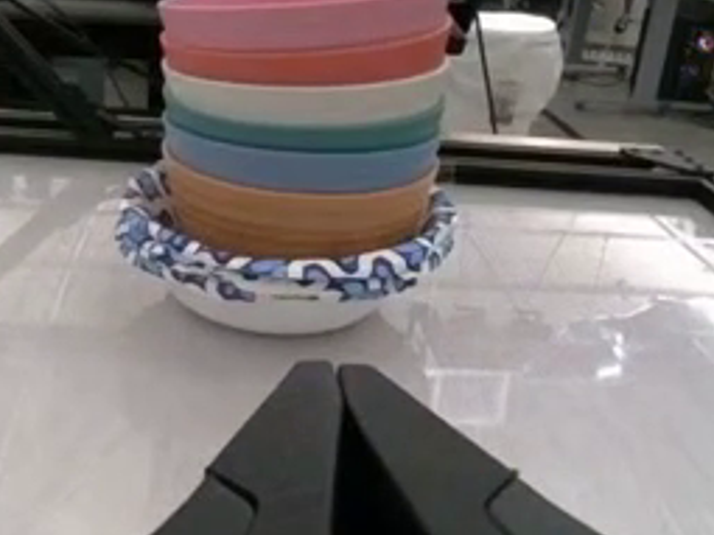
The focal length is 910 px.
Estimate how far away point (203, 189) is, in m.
0.490
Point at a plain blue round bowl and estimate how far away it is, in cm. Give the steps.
Position in the image: (261, 169)
Edges: (170, 152), (430, 169)
Apparent size = √((430 − 170)² + (169 − 152)²) = 261 px
True size ≈ 14.3 cm
Depth = focal length × true size / apparent size = 910 × 14.3 / 261 = 49.9 cm
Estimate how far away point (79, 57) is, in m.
0.935
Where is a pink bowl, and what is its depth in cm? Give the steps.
Position in the image: (317, 15)
Edges: (164, 24), (446, 5)
Apparent size = √((446 − 164)² + (24 − 5)²) = 283 px
True size ≈ 14.5 cm
Depth = focal length × true size / apparent size = 910 × 14.5 / 283 = 46.6 cm
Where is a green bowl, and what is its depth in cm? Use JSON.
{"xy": [379, 135], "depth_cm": 46.7}
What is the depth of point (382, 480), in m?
0.077
